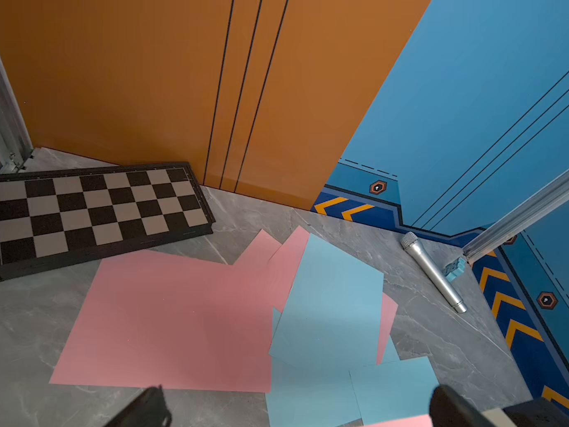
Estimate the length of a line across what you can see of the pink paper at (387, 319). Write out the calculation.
Actual size ≈ 13.1 cm
Opposite edges: (384, 355), (390, 297)
Size in the image = √((390 - 384)² + (355 - 297)²) = 58 px
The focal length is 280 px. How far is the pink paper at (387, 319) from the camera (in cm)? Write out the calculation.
Depth = focal length × actual size / size in the image = 280 × 13.1 / 58 = 63.2 cm
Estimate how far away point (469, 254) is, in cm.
92.9
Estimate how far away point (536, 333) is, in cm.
74.0
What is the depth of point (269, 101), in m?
0.51
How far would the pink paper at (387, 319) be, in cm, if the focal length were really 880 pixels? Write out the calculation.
Depth = focal length × actual size / size in the image = 880 × 13.1 / 58 = 198.8 cm
